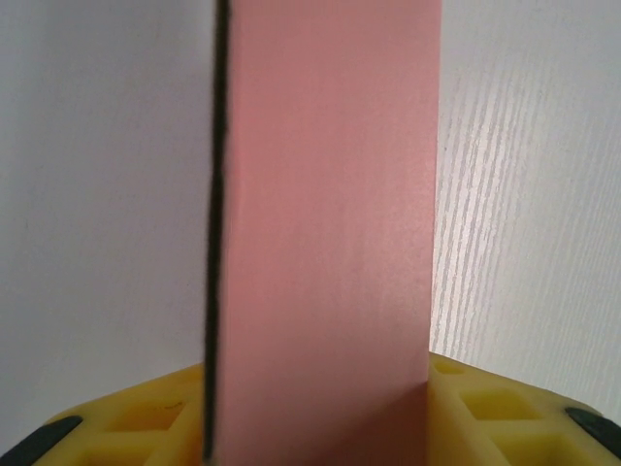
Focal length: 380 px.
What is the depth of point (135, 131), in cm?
16.1
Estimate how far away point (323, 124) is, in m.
0.07
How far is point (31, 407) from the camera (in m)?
0.16
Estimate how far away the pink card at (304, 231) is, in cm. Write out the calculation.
Physical span ≈ 3.9 cm
Opposite edges: (226, 229), (432, 236)
Apparent span = √((432 − 226)² + (236 − 229)²) = 206 px
Depth = focal length × physical span ÷ apparent span = 380 × 3.9 ÷ 206 = 7.2 cm
